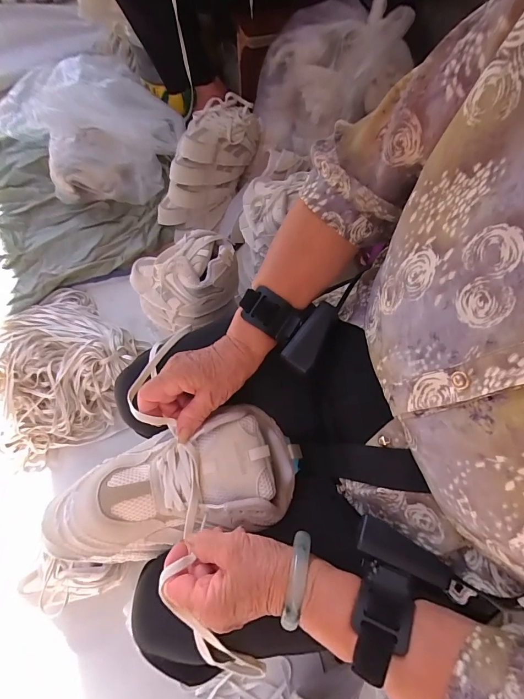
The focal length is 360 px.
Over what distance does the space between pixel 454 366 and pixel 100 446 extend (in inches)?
31.29

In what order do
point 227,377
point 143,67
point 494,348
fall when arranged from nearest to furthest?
point 494,348
point 227,377
point 143,67

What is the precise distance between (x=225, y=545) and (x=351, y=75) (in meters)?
0.934

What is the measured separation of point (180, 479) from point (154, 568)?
0.121m

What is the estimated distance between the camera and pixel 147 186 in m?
1.001

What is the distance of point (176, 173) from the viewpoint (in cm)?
76.9

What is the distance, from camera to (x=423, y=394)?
0.714 ft

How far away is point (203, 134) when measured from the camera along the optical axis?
75.7 cm

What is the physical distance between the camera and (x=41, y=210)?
1004 millimetres

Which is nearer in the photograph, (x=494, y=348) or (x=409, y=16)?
(x=494, y=348)

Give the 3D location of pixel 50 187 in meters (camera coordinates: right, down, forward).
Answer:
(-0.601, -0.460, 1.024)

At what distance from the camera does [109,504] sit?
1.097 feet

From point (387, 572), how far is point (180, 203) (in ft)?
2.563

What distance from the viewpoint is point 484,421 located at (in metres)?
0.189

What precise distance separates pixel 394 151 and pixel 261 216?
373 millimetres

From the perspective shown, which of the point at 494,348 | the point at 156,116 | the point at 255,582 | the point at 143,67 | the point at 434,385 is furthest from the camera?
the point at 143,67

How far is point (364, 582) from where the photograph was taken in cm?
26.3

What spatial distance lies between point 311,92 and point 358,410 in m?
0.804

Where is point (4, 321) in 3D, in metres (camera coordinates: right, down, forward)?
(-0.616, -0.067, 0.861)

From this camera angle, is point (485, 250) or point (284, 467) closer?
point (485, 250)

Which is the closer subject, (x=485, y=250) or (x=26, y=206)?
(x=485, y=250)

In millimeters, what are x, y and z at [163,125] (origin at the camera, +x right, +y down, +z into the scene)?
(-267, -608, 977)

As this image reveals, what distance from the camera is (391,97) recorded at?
0.267m
